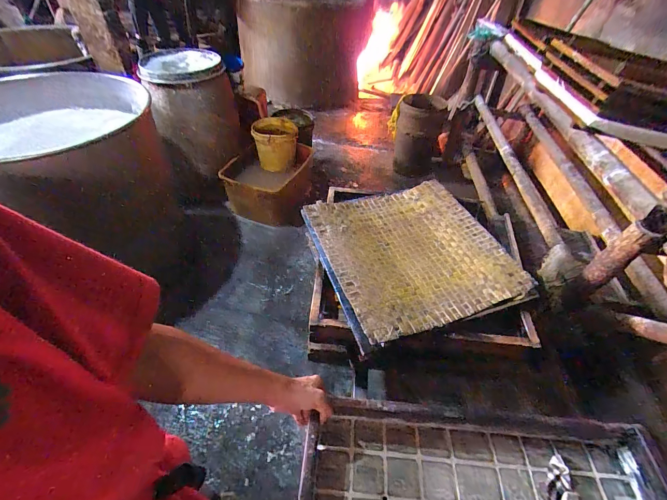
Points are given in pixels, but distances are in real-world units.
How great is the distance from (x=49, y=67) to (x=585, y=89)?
2184 mm

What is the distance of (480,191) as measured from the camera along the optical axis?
2475 millimetres

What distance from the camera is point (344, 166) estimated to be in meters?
2.43

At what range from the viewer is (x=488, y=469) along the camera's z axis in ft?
1.77

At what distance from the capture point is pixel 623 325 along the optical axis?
2.909ft

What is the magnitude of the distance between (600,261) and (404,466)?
2.792 feet

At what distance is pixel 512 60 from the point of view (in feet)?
6.01

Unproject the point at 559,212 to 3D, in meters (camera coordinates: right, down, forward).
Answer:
(1.320, -0.219, 1.881)

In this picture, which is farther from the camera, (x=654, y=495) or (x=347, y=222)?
(x=347, y=222)

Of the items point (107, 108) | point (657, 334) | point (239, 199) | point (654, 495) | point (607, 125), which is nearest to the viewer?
point (654, 495)

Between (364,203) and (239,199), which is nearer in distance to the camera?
(364,203)

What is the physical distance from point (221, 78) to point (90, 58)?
2.134ft

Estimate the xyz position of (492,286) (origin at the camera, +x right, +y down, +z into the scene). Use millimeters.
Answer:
(420, 97, 853)

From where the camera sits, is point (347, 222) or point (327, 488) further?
point (347, 222)

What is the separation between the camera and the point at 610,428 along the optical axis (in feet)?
1.81

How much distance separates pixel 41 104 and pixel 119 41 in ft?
1.48

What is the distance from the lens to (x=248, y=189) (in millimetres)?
1898

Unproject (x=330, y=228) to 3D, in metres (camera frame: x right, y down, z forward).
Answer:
(-0.008, -0.063, 0.942)

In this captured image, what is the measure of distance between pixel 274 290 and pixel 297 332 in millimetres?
271

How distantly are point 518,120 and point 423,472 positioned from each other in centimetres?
251.4

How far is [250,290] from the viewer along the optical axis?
1.62m

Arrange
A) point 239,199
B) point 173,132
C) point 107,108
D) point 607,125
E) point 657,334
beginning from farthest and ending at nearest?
1. point 239,199
2. point 173,132
3. point 107,108
4. point 607,125
5. point 657,334

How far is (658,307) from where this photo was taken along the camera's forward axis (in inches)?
45.03
